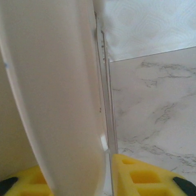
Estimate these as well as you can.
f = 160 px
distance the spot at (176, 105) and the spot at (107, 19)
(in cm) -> About 16.9 cm
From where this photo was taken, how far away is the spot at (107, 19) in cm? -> About 25.2 cm
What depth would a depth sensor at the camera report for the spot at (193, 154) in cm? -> About 19.8 cm
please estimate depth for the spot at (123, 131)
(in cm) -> About 24.6 cm
